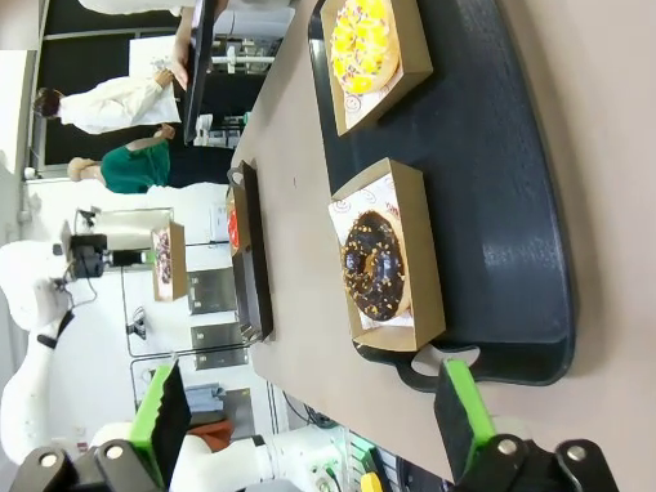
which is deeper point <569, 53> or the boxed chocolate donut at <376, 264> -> the boxed chocolate donut at <376, 264>
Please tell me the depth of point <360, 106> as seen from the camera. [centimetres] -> 39.0 cm
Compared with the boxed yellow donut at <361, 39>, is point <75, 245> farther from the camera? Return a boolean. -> true
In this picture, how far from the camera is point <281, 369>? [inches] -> 34.7 in
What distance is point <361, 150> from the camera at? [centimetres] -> 45.8 cm
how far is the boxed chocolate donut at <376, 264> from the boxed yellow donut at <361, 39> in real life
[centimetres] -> 18.5 cm
